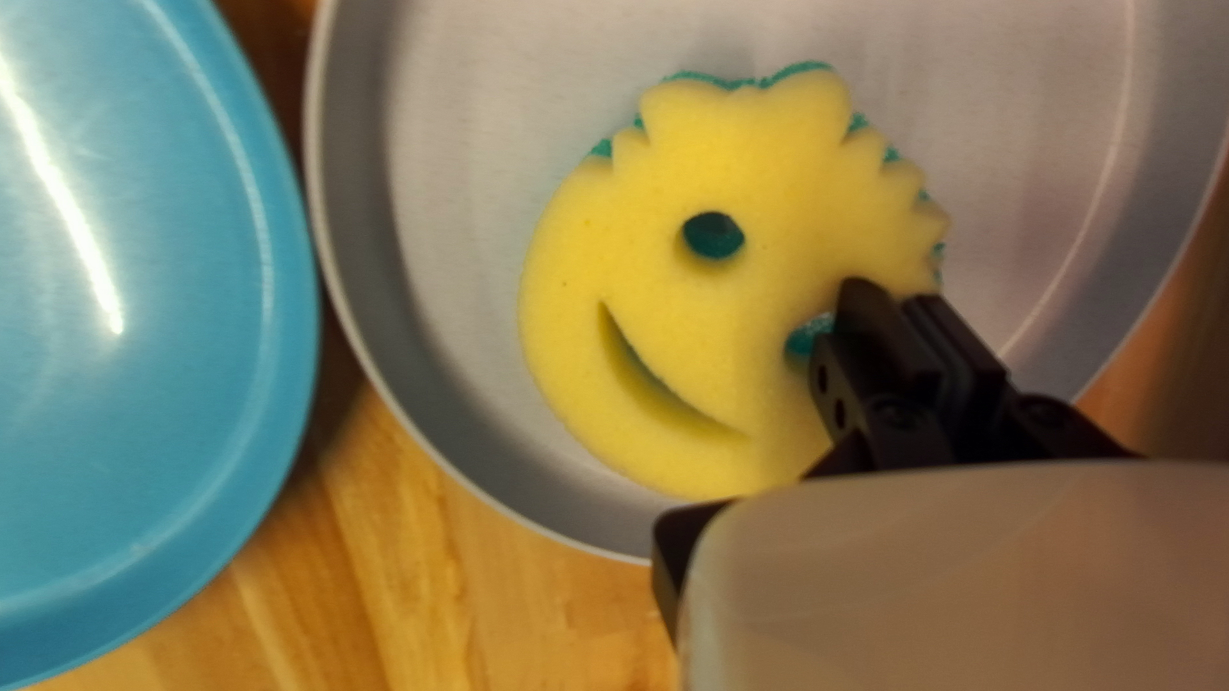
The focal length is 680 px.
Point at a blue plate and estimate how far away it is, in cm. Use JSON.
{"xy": [160, 306], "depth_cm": 17.7}
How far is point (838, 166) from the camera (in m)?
0.141
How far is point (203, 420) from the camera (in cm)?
19.1
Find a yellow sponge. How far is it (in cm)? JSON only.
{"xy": [706, 231], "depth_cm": 16.3}
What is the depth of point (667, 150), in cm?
14.3
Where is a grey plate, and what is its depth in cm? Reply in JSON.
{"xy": [1052, 99], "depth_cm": 20.3}
